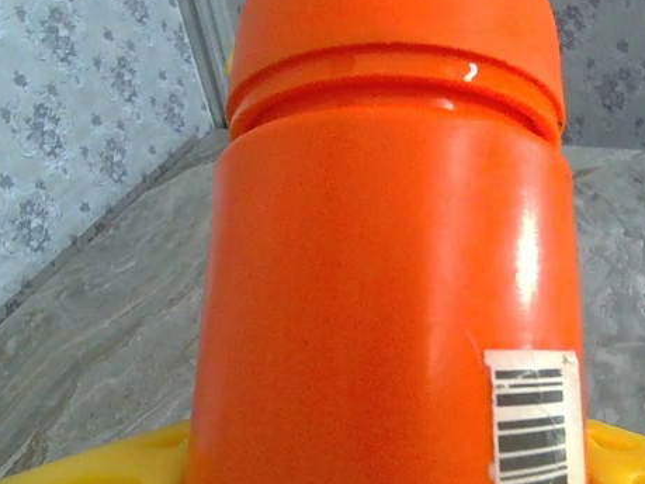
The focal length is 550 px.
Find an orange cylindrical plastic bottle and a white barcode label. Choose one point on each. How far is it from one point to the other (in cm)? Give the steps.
Orange cylindrical plastic bottle: at (392, 242), depth ~ 5.8 cm
White barcode label: at (536, 401), depth ~ 5.8 cm
Gap in the image plane ~ 2.3 cm
Depth gap = 5.8 - 5.8 = 0.0 cm
Straight-line distance = sqrt(gap in the image plane**2 + depth gap**2) = sqrt(2.3**2 + 0.0**2) = 2.3 cm
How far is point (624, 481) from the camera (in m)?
0.065
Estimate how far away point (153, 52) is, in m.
0.614
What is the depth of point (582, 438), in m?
0.063
